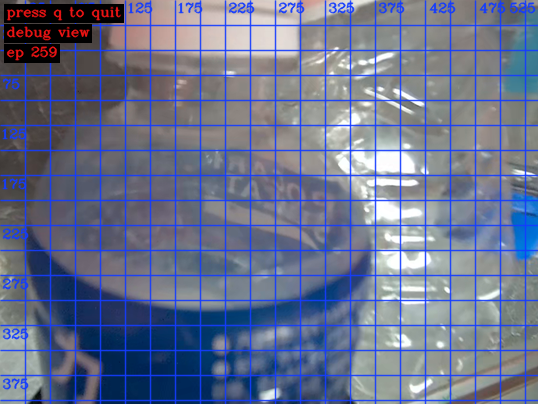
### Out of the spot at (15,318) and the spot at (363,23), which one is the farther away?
the spot at (15,318)

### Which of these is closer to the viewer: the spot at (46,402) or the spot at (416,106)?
the spot at (46,402)

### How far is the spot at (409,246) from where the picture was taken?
10.8 centimeters

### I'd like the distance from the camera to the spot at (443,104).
10.0 centimeters

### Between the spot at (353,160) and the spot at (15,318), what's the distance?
11.6 centimeters

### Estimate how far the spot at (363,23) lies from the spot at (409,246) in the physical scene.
5.3 centimeters

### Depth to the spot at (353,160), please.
9.8 centimeters

